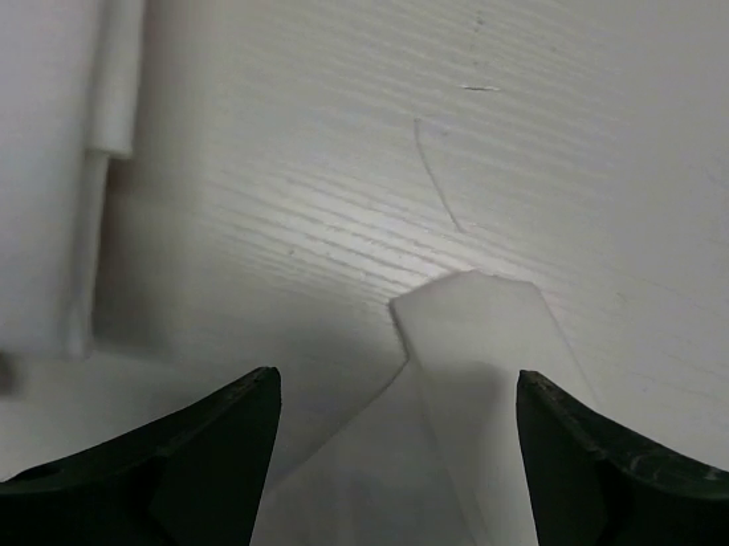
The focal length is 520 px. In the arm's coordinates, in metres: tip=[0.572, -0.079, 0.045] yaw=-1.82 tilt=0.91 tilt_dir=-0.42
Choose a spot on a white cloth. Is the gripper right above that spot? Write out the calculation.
White cloth: pixel (69, 53)
Going straight down, the gripper lands at: (385, 375)
Error right in the picture ≈ -0.067 m
Error up in the picture ≈ 0.065 m
Picture right, in the arm's axes = (cos(yaw), sin(yaw)) = (cos(-1.82), sin(-1.82)) = (-0.247, -0.969)
Picture up, in the arm's axes = (-sin(yaw), cos(yaw)) = (0.969, -0.247)
Move = error right * picture right + error up * picture up = -0.067 * (-0.247, -0.969) + 0.065 * (0.969, -0.247) = (0.080, 0.049) m
New position = tip + move = (0.572, -0.079) + (0.080, 0.049) = (0.652, -0.030) m
Distance to move = sqrt(0.080^2 + 0.049^2) = 0.094 m
Lined up (within 0.02 m)? 0.094 >= 0.02, so no
